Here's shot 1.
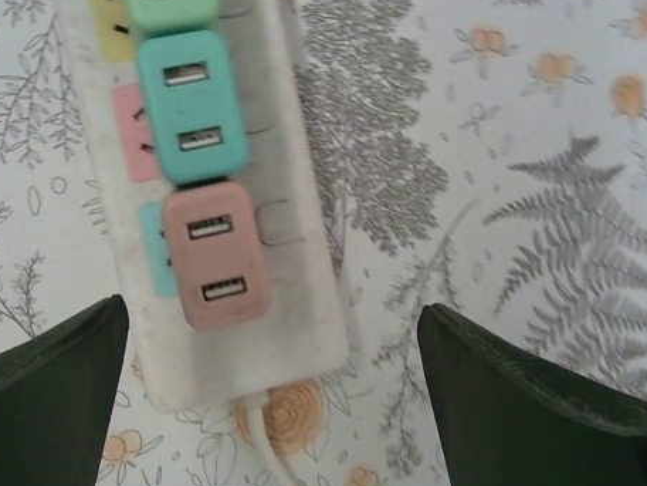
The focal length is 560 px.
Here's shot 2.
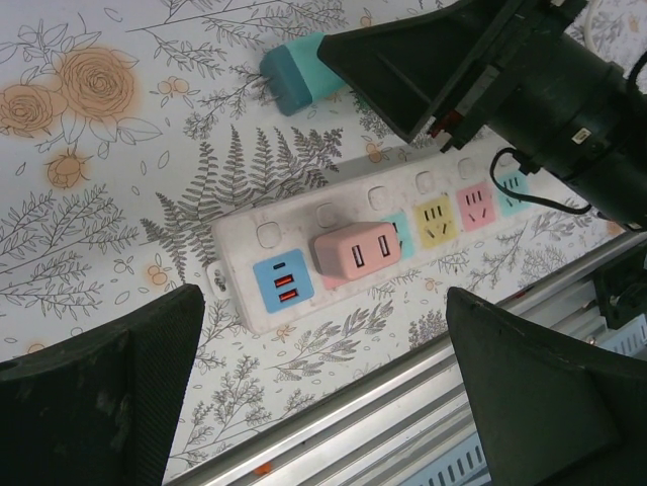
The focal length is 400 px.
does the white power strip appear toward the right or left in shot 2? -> right
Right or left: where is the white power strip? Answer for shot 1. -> left
